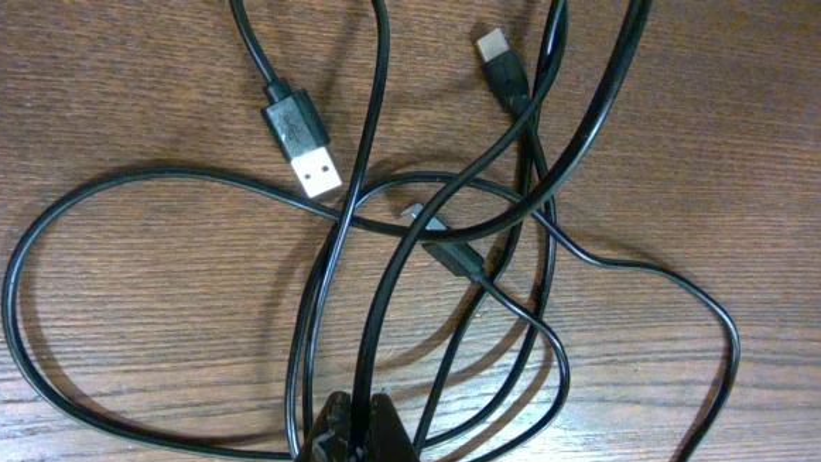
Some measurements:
**Give the true size of the USB plug near [291, 115] along its longest axis. In cm, please.**
3.6 cm.

**At what distance from the camera does the USB plug near [291, 115] appear, in cm?**
13.5 cm.

**the USB plug near [291, 115], width
In cm, please.**
1.4 cm.

